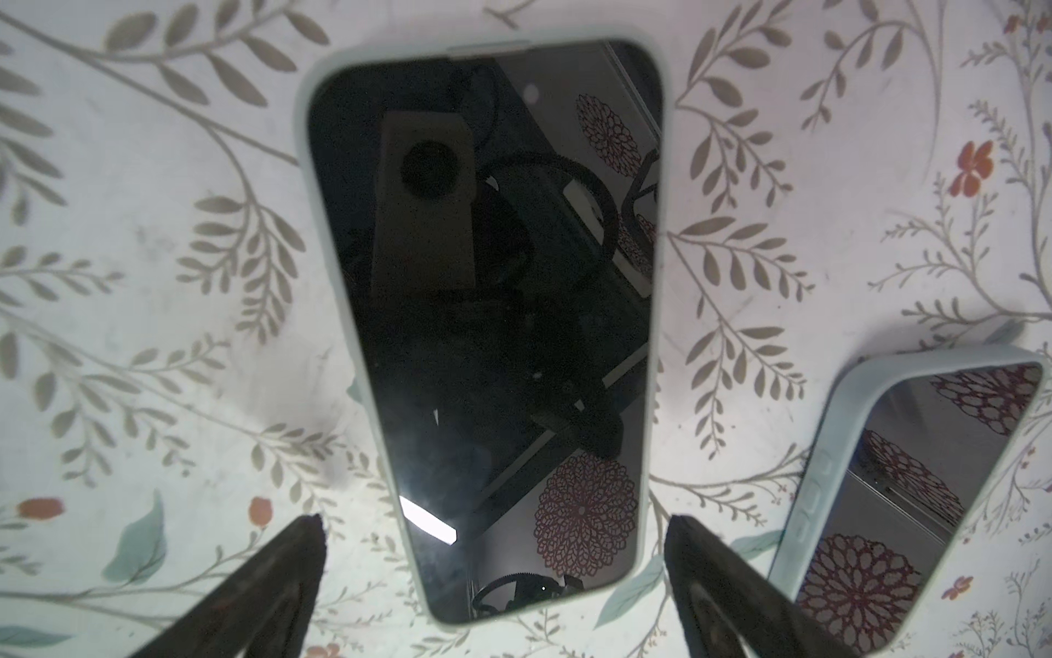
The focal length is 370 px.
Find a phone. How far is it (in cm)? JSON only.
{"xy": [484, 165], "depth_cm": 8.4}
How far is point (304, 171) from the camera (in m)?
0.08
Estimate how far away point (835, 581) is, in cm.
14.9
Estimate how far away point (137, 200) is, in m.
0.07
